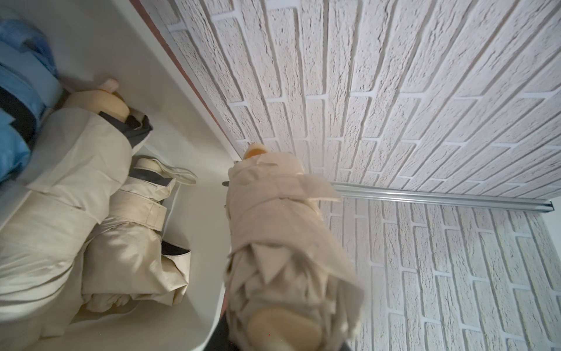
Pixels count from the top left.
quick q: the off-white storage box @ (x=194, y=231) under 20 cm from the cam?
No

depth from camera for the point at (x=240, y=325)
Report lengths in cm.
6.9 cm

what depth is the point at (x=455, y=263) at
Report lengths in cm.
60.1 cm

Could you estimate how far the point at (x=266, y=131) is from the camera (cm)?
57.1 cm

Tell me how far into the scene the point at (x=152, y=266) sits, measured from the camera. Report lengths in cm.
22.2 cm

The off-white storage box @ (x=194, y=231) is how far from the point at (x=507, y=75) (cm)?
54.5 cm

From the camera, how far is the point at (x=380, y=106) (cm)?
42.7 cm

